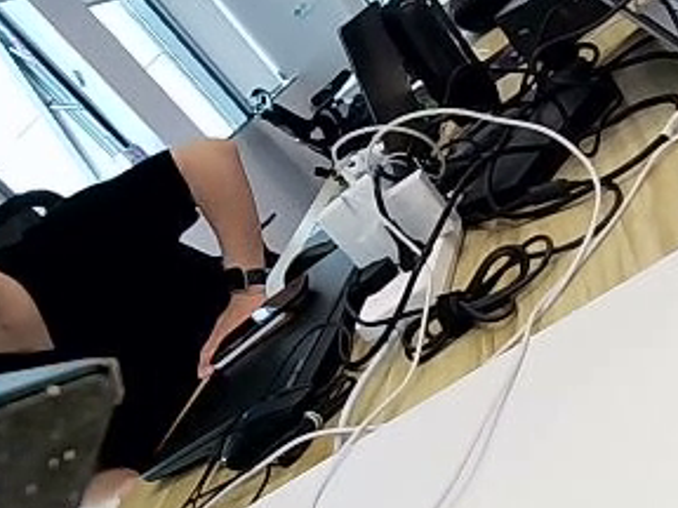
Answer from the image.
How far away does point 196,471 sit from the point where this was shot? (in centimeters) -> 71.2
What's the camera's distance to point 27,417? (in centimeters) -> 7.7
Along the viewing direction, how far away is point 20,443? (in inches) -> 3.0
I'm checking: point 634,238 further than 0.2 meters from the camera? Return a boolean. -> True
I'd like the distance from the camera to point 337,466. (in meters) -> 0.480
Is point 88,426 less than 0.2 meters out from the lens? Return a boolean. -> True
